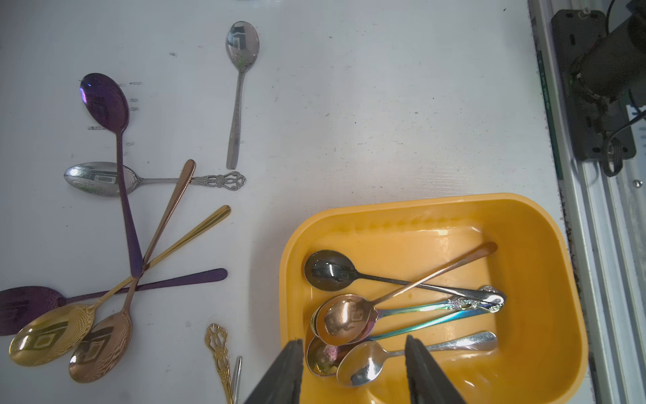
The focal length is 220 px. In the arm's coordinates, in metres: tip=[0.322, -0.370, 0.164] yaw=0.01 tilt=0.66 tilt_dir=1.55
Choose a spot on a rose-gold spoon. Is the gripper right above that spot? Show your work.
Rose-gold spoon: at (346, 320)
Spot straight below the gripper: (336, 298)
Gap right in the image: about 0.008 m
Gap up in the image: about -0.018 m
Image right, in the arm's axes = (cos(yaw), sin(yaw)) = (cos(0.01), sin(0.01)) = (1.000, 0.010)
Image up, in the arm's axes = (-sin(yaw), cos(yaw)) = (-0.010, 1.000)
Move = gap right * image right + gap up * image up = 0.008 * (1.000, 0.010) + (-0.018) * (-0.010, 1.000) = (0.008, -0.018) m
Goal = tip + move = (0.322, -0.370) + (0.008, -0.018) = (0.330, -0.388) m
Length of the move = sqrt(0.008^2 + (-0.018)^2) = 0.01970 m
Lined up (within 0.02 m)? 0.01970 < 0.02, so yes
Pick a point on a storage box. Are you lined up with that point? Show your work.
Storage box: at (545, 245)
Spot straight below the gripper: (336, 298)
Gap right in the image: about 0.191 m
Gap up in the image: about 0.045 m
Image right, in the arm's axes = (cos(yaw), sin(yaw)) = (cos(0.01), sin(0.01)) = (1.000, 0.010)
Image up, in the arm's axes = (-sin(yaw), cos(yaw)) = (-0.010, 1.000)
Move = gap right * image right + gap up * image up = 0.191 * (1.000, 0.010) + 0.045 * (-0.010, 1.000) = (0.191, 0.047) m
Goal = tip + move = (0.322, -0.370) + (0.191, 0.047) = (0.513, -0.323) m
Length of the move = sqrt(0.191^2 + 0.047^2) = 0.197 m
Lined up (within 0.02 m)? 0.197 >= 0.02, so no
